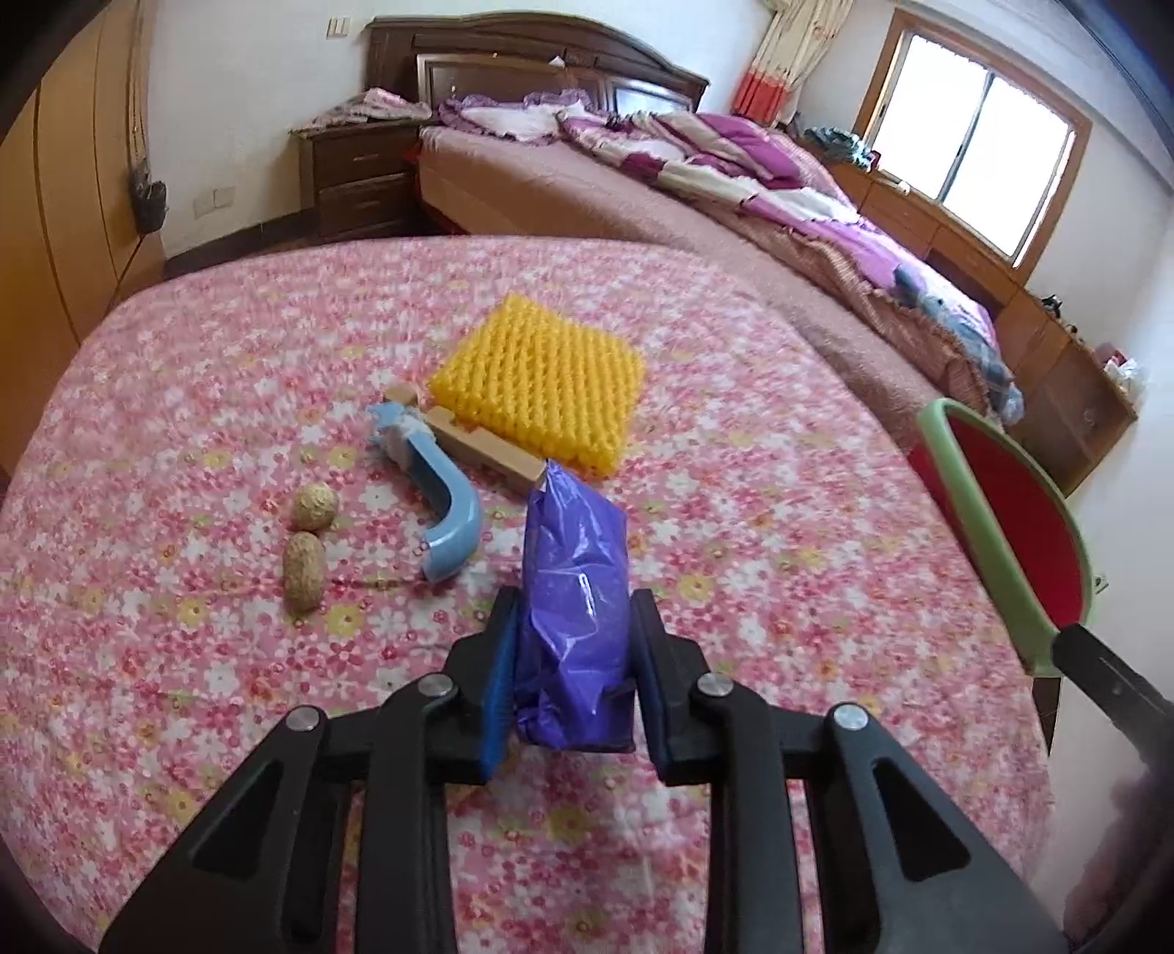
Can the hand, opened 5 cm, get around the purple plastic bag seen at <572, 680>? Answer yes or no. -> Yes.
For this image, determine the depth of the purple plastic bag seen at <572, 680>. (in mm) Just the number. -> 91
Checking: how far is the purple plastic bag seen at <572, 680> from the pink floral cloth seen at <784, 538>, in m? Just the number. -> 0.125
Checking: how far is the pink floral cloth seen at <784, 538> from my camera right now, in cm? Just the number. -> 17.8
